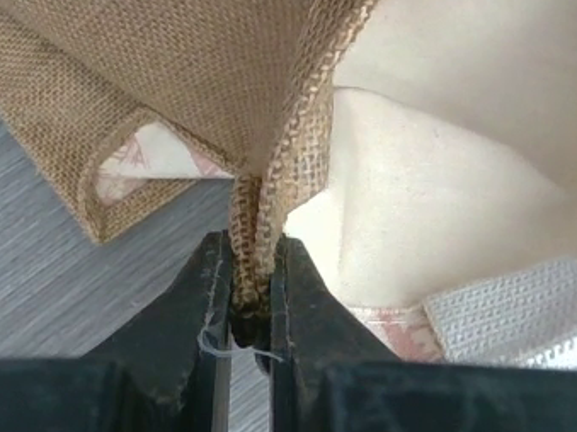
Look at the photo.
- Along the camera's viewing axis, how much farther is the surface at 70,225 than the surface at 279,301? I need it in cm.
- 17.3 centimetres
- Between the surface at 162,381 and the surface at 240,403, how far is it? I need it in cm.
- 21.6 centimetres
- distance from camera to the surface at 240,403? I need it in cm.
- 27.9 centimetres
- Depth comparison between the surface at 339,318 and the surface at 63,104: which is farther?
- the surface at 63,104
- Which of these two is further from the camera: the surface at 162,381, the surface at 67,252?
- the surface at 67,252
